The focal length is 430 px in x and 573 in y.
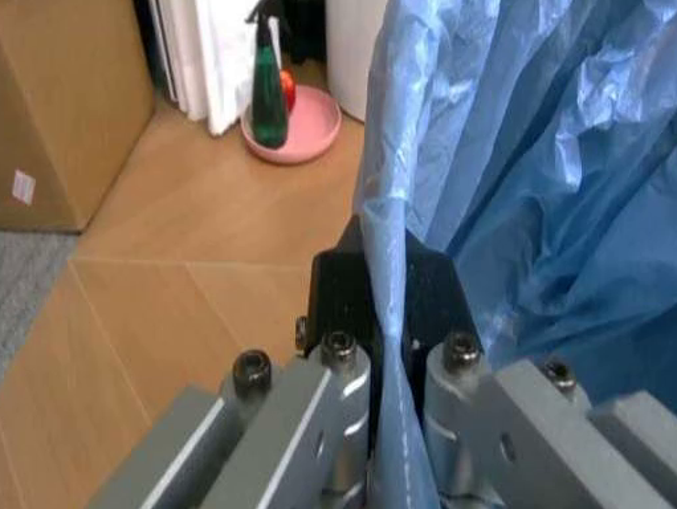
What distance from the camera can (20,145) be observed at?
641mm

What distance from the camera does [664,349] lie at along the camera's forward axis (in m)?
0.202

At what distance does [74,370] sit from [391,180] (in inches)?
24.72

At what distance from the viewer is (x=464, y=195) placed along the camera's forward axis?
183mm

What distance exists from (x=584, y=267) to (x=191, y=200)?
705mm

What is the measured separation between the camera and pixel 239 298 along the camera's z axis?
0.661 meters

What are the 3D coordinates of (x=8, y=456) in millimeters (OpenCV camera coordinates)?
(-403, 185, 524)

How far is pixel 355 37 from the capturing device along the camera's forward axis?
33.69 inches

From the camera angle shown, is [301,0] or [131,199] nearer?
[131,199]

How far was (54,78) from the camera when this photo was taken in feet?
2.142

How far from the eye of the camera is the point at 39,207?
2.313 ft

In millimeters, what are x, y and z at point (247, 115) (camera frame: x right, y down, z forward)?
(-193, -219, 898)

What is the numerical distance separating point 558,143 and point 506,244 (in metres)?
0.043

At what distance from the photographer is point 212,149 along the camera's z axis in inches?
34.56

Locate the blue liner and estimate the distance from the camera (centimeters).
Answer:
[394,318], 9.9 centimeters

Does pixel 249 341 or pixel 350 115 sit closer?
pixel 249 341

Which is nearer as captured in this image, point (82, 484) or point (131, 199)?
point (82, 484)

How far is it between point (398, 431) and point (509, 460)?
0.025 metres
